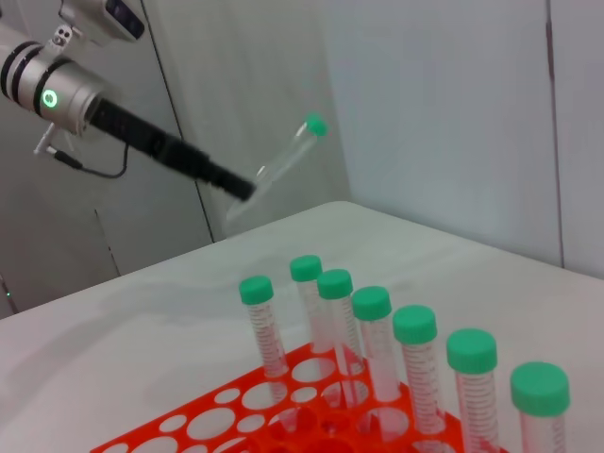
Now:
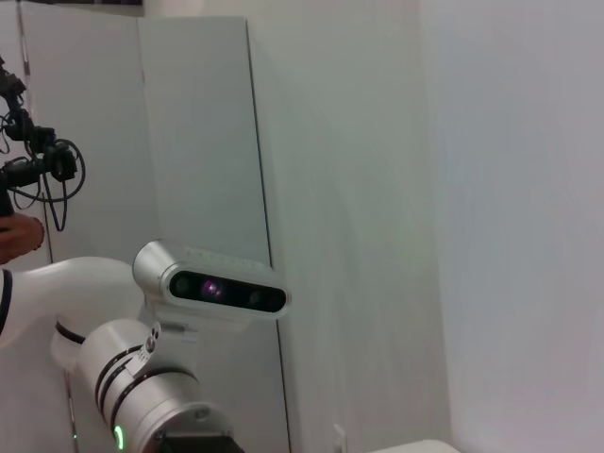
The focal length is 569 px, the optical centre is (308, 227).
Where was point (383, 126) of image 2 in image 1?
out of view
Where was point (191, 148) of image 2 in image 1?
out of view
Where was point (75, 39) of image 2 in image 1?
out of view
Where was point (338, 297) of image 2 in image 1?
[238, 104]
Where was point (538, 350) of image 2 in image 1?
[411, 92]
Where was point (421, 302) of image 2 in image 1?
[313, 85]
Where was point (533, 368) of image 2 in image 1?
[408, 110]
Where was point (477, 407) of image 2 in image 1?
[367, 163]
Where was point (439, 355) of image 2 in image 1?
[334, 132]
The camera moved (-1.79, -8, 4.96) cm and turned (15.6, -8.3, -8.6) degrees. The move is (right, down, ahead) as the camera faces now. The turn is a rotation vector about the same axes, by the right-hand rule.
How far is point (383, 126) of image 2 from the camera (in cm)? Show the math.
Same point in image 1: out of view, so can't triangulate
Depth by eye ≈ 98.0 cm
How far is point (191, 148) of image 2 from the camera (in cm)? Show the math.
Same point in image 1: out of view, so can't triangulate
Depth by eye ≈ 148.3 cm
